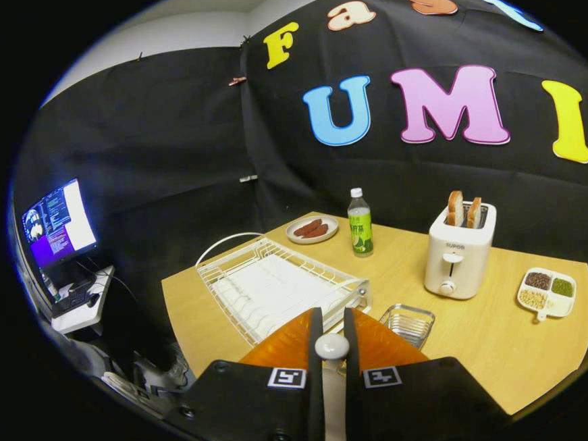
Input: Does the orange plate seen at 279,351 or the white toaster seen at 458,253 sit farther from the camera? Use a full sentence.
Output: Given the orange plate seen at 279,351 and the white toaster seen at 458,253, the farther one from the lens is the white toaster.
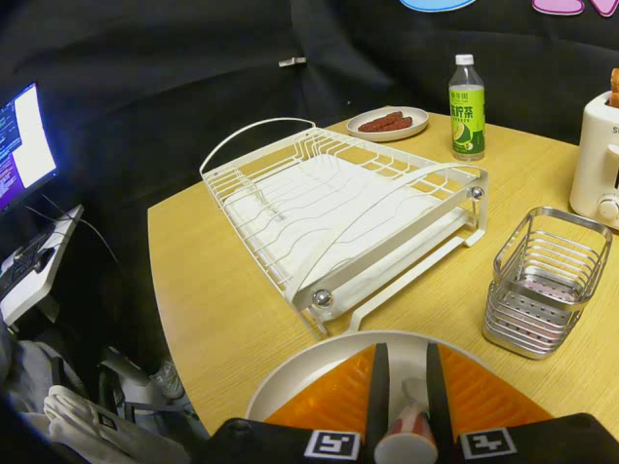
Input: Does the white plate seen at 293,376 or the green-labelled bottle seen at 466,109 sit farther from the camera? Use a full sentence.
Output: Given the white plate seen at 293,376 and the green-labelled bottle seen at 466,109, the farther one from the lens is the green-labelled bottle.
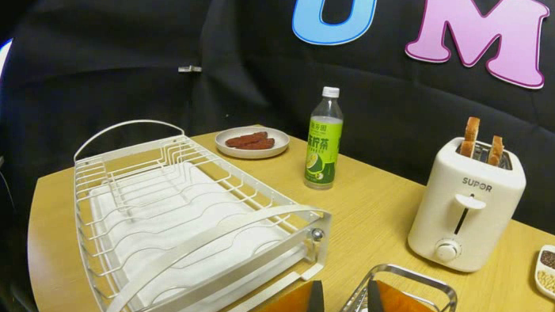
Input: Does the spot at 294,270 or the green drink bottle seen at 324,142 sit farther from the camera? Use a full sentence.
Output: Given the spot at 294,270 and the green drink bottle seen at 324,142, the farther one from the lens is the green drink bottle seen at 324,142.
